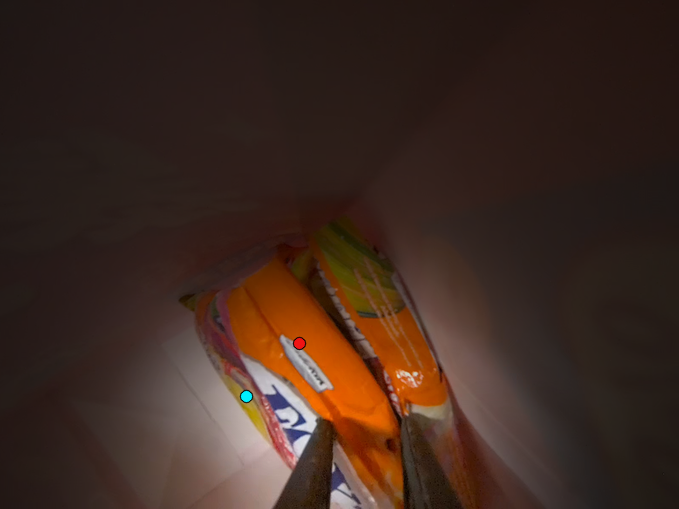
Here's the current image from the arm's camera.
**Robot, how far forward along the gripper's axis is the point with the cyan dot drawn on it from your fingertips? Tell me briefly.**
Around 1.6 cm forward.

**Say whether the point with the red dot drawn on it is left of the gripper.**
yep

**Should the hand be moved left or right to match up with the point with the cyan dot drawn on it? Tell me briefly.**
Left, I think.

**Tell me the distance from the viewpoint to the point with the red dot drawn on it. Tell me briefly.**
About 9.7 cm from the camera.

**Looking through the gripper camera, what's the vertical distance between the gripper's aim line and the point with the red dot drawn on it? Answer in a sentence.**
Nudge it 2.4 cm up.

